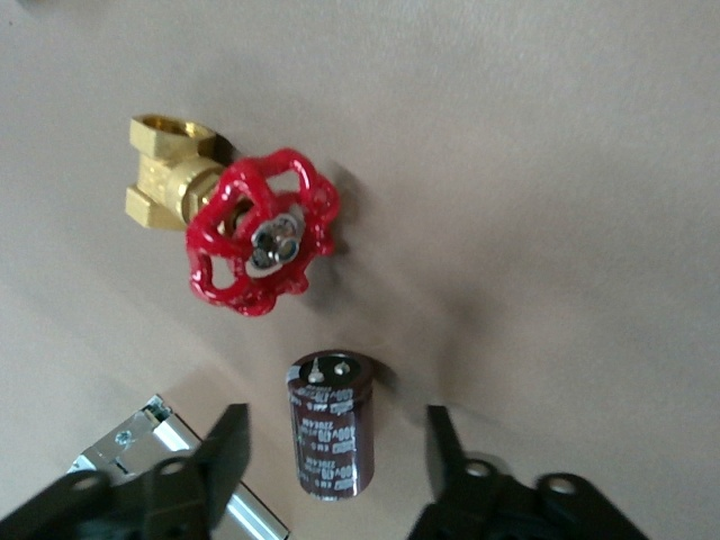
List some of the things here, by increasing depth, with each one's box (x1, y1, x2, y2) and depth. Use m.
- brass valve red handle: [186, 148, 340, 316]; 0.117 m
- black cylindrical capacitor: [287, 350, 375, 501]; 0.141 m

